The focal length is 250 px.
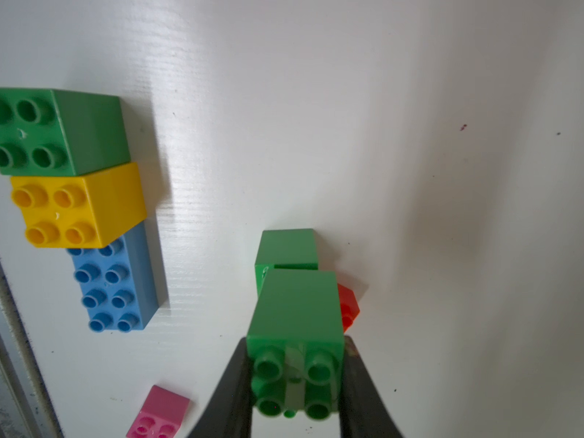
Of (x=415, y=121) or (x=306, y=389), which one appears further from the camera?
(x=415, y=121)

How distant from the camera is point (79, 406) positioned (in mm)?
203

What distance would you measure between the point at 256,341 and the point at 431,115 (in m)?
0.137

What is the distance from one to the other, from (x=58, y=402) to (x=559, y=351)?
413mm

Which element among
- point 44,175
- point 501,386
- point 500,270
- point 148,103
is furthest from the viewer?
point 501,386

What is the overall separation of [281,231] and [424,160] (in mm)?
92

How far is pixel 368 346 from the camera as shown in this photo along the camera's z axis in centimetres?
19.2

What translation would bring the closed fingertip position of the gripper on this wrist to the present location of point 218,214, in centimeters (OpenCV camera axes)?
(-4.5, -5.2, 5.3)

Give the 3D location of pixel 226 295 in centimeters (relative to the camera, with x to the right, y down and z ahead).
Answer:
(-4.5, 4.9, 17.0)

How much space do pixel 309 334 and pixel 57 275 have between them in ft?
0.579

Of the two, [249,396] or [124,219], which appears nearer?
[249,396]

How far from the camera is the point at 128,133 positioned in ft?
0.430

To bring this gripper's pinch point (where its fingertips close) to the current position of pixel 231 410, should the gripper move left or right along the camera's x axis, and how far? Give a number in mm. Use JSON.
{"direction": "left", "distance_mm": 17}

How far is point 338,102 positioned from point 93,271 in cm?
16.1

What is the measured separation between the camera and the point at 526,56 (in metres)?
0.125

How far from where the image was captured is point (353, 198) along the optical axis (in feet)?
0.488

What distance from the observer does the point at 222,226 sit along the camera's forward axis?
152 millimetres

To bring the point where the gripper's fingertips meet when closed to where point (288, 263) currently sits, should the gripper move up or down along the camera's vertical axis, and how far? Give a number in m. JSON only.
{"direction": "up", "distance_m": 0.028}

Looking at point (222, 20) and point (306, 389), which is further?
point (222, 20)

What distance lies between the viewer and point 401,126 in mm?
135

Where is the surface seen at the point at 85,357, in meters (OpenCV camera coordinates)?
(-0.154, 0.096, 0.185)

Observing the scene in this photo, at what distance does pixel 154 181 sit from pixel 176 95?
4.6 cm

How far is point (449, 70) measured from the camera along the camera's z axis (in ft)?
0.414

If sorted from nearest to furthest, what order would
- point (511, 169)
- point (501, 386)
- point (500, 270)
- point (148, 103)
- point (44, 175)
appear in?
1. point (44, 175)
2. point (148, 103)
3. point (511, 169)
4. point (500, 270)
5. point (501, 386)

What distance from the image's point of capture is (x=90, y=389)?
0.197 metres

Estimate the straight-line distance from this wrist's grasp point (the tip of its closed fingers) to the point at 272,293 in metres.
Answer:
0.023

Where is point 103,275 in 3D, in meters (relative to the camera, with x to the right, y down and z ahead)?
(-0.104, 0.029, 0.137)
